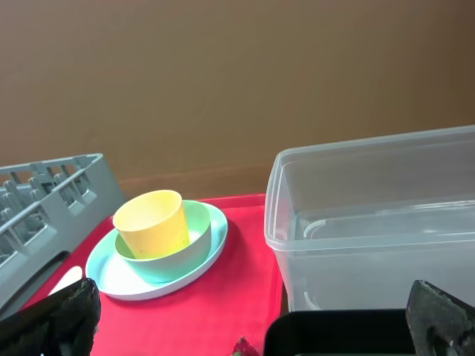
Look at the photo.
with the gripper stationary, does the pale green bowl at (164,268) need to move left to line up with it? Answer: nope
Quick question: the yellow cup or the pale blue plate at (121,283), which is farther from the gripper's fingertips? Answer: the pale blue plate
